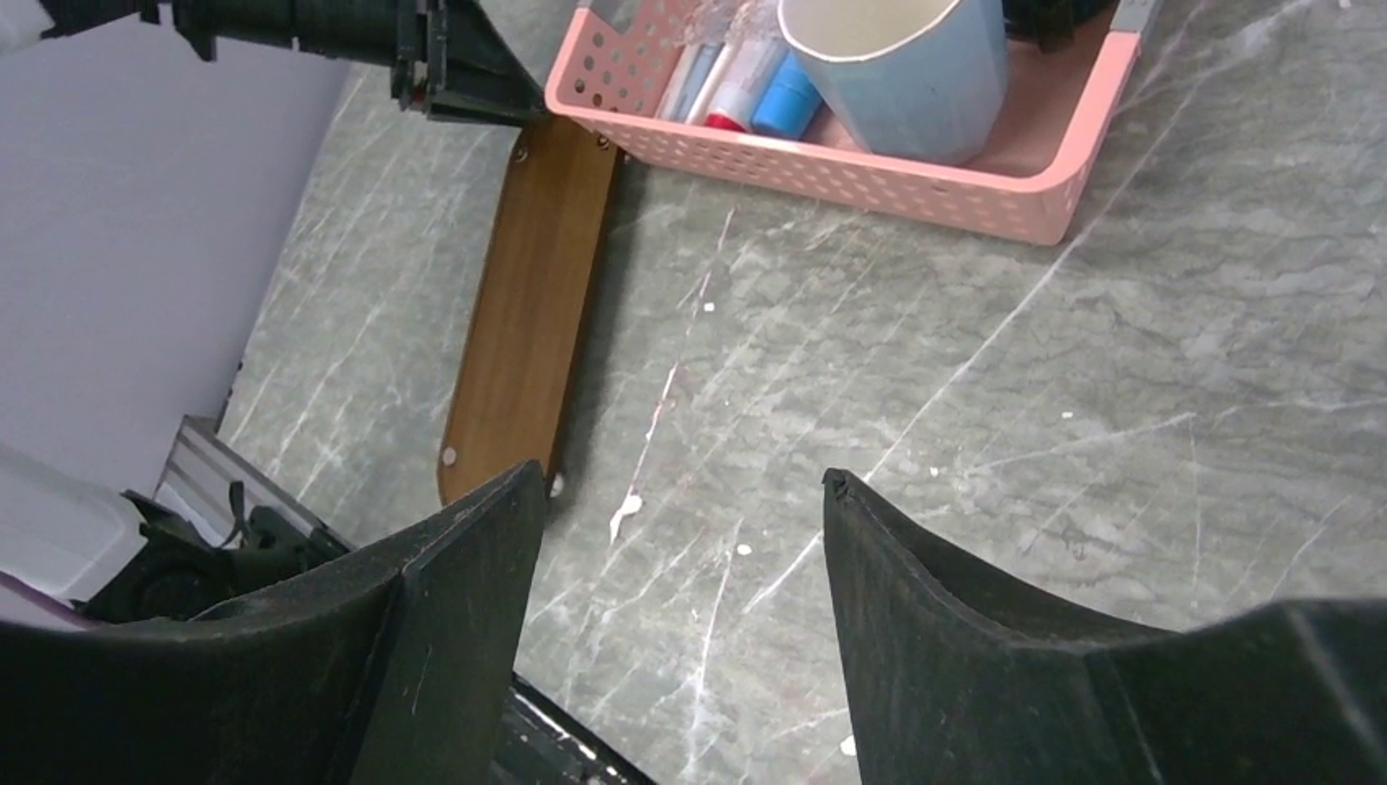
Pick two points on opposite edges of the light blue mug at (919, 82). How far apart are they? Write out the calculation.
Actual span ≈ 8.6 cm
Endpoints: (813, 82), (1006, 82)
Span in pixels = 1006 - 813 = 193 px
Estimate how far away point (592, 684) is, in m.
0.414
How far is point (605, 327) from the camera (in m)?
0.464
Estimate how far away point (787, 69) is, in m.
0.394
